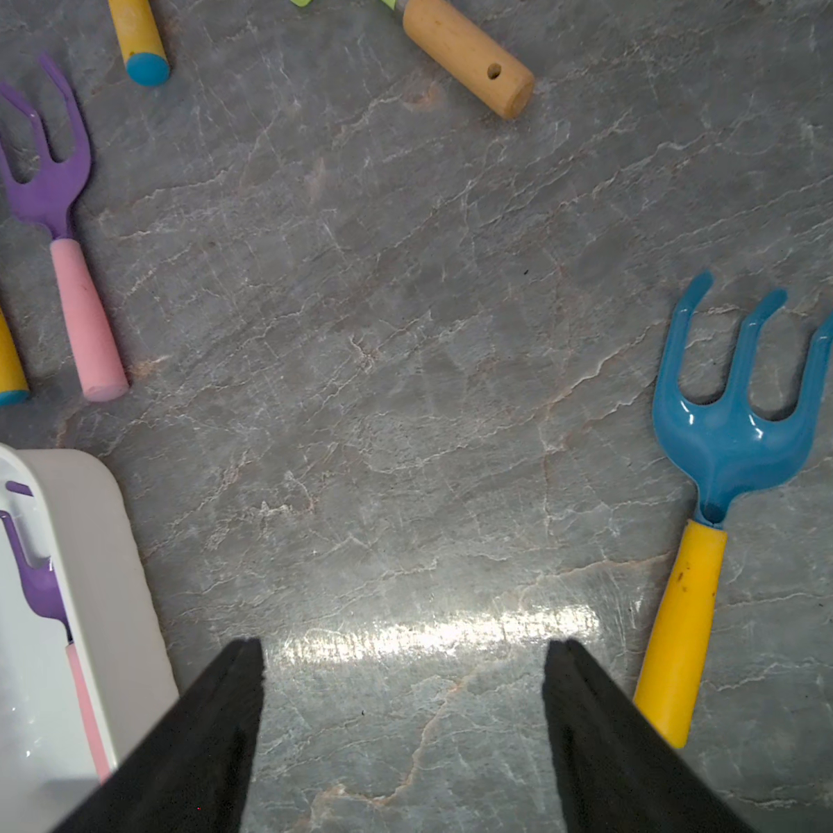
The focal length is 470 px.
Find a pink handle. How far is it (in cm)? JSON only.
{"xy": [101, 371], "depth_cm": 29.7}
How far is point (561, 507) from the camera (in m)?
0.26
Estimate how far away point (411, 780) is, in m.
0.28
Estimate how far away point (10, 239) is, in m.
0.34
